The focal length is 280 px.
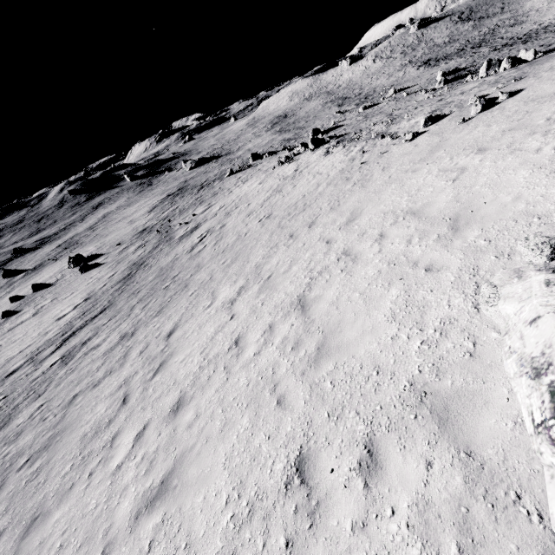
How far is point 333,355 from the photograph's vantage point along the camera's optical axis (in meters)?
5.71

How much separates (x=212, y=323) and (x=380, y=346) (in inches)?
239

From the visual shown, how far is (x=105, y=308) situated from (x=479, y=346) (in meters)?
18.1

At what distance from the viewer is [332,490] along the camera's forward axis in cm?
390

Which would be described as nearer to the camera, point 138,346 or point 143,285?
point 138,346

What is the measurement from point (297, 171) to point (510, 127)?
1587cm

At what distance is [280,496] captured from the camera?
421cm

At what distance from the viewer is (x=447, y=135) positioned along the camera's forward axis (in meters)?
11.2

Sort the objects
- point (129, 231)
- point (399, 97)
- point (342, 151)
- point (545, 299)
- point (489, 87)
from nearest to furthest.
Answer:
point (545, 299) → point (489, 87) → point (342, 151) → point (129, 231) → point (399, 97)

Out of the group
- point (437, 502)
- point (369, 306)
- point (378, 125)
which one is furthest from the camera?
point (378, 125)

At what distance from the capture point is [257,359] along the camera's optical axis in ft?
22.7

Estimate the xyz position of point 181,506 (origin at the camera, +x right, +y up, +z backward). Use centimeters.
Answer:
(-173, -413, -502)

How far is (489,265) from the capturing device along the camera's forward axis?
5086 mm

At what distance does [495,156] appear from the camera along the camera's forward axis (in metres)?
7.68

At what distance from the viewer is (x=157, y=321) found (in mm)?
12086

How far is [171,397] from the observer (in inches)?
300

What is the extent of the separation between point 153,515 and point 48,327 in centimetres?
1776

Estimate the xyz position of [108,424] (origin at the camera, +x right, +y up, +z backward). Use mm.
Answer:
(-4924, -4291, -8102)

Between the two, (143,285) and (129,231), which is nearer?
(143,285)

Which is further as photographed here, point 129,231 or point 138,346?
point 129,231

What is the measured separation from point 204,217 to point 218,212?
6.20 feet

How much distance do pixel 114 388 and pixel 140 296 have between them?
7151 millimetres

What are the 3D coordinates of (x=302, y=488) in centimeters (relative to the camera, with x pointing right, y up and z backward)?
(37, -314, -413)
